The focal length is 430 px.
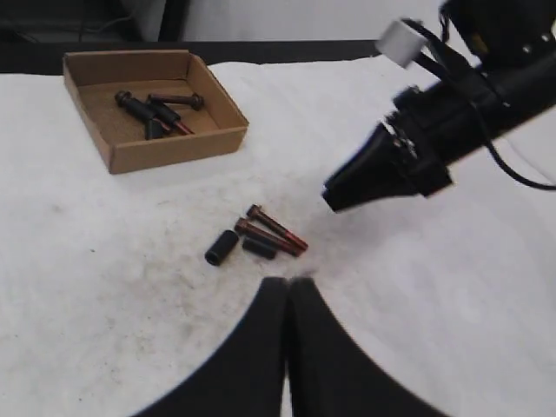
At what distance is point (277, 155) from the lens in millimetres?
541

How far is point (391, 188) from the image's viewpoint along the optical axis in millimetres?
332

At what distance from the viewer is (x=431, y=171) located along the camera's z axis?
301 mm

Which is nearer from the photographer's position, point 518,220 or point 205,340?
point 205,340

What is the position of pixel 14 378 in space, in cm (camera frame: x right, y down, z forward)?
(-17.4, 12.4, 28.5)

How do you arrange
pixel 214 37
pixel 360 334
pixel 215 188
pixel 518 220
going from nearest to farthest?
pixel 360 334, pixel 215 188, pixel 518 220, pixel 214 37

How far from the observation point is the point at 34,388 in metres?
0.28

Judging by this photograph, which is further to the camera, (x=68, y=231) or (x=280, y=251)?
(x=280, y=251)

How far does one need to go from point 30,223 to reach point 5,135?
11.1 cm

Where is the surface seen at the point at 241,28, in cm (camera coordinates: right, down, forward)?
(-11.0, -48.5, 129.1)

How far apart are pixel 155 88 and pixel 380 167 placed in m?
0.34

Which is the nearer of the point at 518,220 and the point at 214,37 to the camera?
the point at 518,220

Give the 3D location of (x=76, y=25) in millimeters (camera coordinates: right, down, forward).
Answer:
(-779, -633, 1666)

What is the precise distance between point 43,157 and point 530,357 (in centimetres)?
53.6

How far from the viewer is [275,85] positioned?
654 millimetres

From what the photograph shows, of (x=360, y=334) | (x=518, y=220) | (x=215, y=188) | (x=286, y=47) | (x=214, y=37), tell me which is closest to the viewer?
(x=360, y=334)

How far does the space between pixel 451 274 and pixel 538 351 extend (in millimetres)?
115

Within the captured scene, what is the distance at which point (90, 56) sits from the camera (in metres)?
0.48

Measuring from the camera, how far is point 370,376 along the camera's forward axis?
2.81 inches

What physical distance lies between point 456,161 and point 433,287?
0.20 meters

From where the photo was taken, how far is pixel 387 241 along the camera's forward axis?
0.50 meters

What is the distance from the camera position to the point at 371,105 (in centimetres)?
71.4

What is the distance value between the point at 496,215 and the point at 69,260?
1.805 ft
